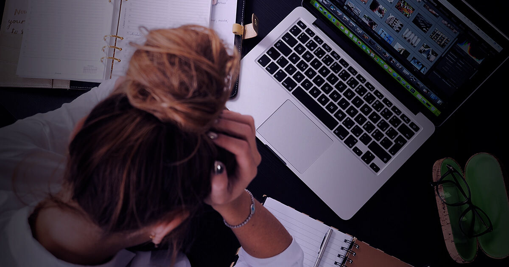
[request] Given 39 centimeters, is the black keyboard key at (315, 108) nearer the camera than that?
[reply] no
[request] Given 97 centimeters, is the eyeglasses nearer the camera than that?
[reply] yes
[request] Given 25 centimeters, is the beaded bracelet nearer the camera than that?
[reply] no
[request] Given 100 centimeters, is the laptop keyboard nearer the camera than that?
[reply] yes
